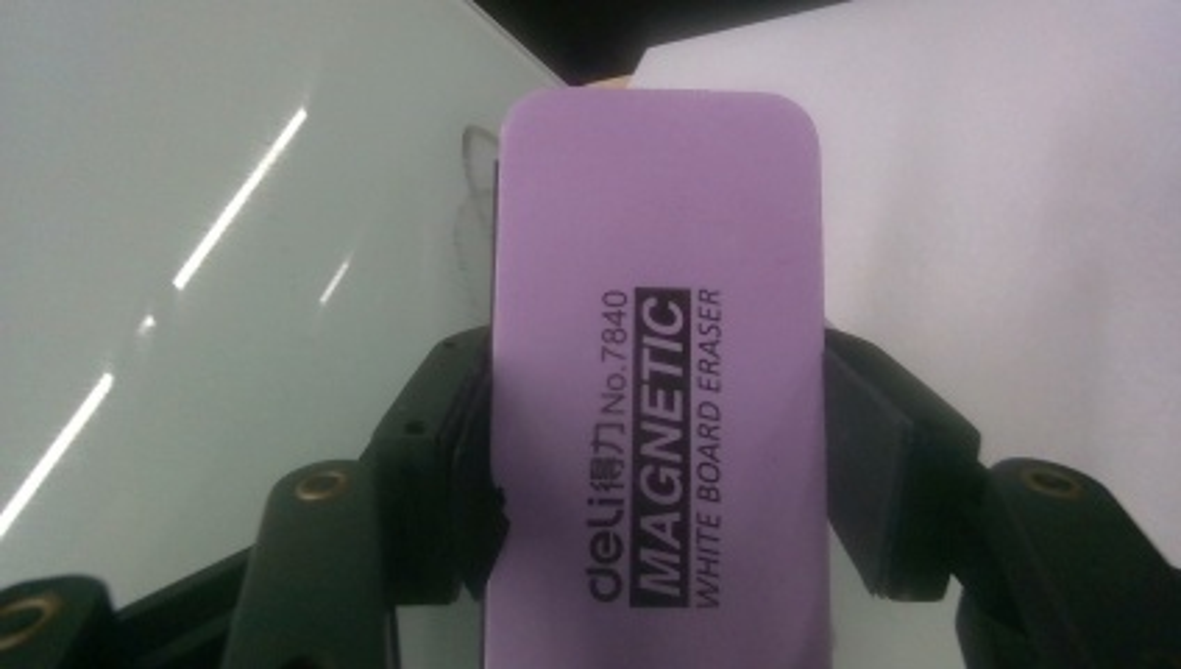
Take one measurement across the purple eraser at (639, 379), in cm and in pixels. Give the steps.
Actual size ≈ 4.4 cm
Endpoints: (494, 379), (820, 379)
Size in the image = 820 - 494 = 326 px
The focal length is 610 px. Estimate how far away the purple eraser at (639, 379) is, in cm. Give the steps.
Distance = focal length * actual size / size in the image = 610 * 4.4 / 326 = 8.2 cm
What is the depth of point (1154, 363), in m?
0.20
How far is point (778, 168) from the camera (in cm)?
8.6
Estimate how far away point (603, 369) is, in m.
0.08
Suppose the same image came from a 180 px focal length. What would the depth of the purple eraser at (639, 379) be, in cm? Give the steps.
Distance = focal length * actual size / size in the image = 180 * 4.4 / 326 = 2.4 cm
